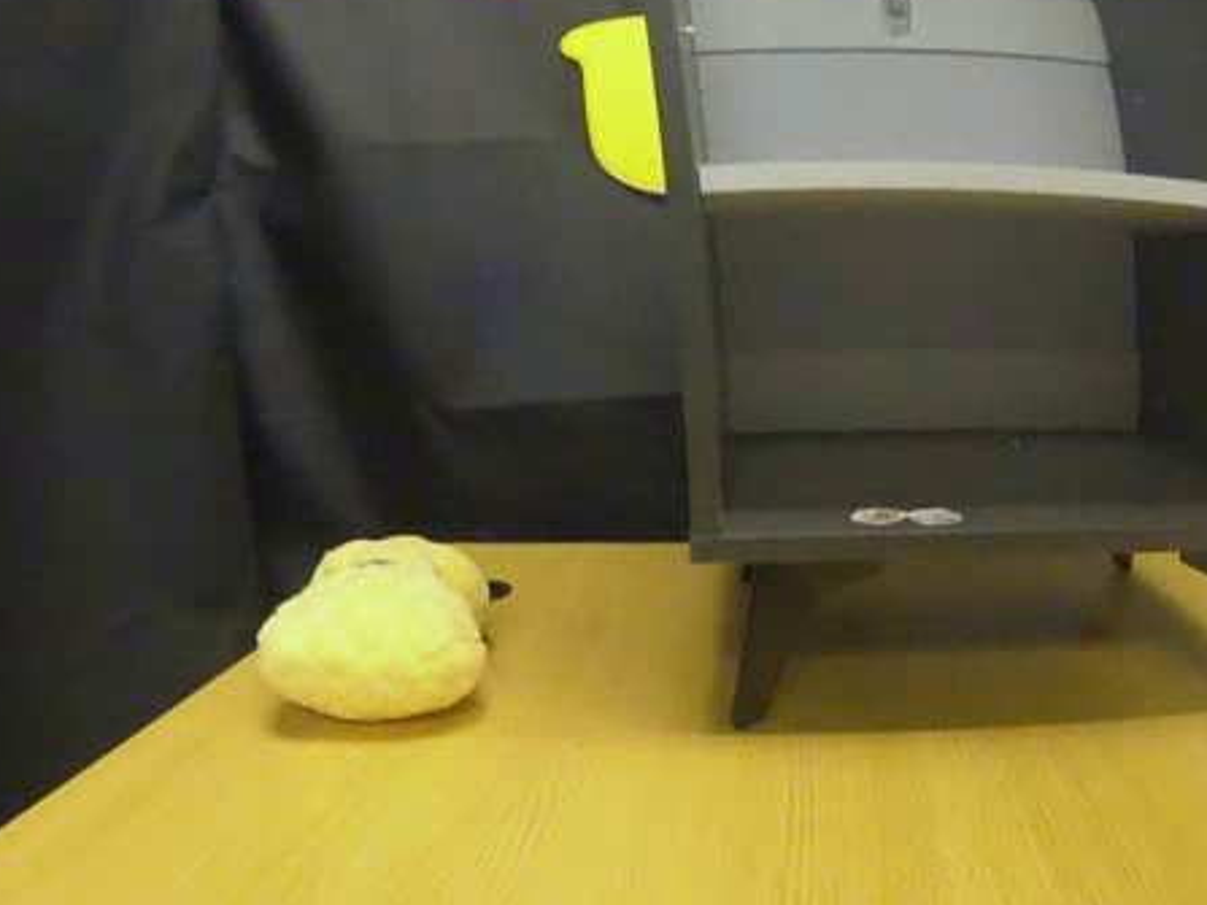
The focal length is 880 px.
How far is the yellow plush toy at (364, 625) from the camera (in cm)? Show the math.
Physical size ≈ 12.2 cm
Opposite edges: (275, 610), (483, 645)
Size in the image = √((483 - 275)² + (645 - 610)²) = 211 px
Depth = focal length · physical size / size in the image = 880 · 12.2 / 211 = 50.9 cm
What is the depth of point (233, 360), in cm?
95.4
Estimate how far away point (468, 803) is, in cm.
40.1
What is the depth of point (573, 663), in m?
0.55
